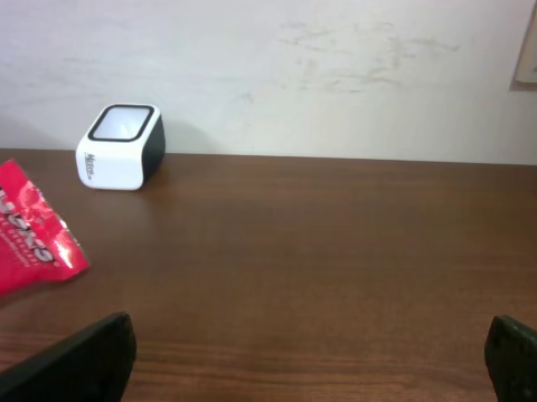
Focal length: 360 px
### Give the horizontal offset in the image from the fingertips to the red bag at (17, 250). Give it in cm.
Just about 25.1 centimeters left.

### how far ahead along the gripper direction is the red bag
Give it in cm.
Around 18.8 centimeters to go.

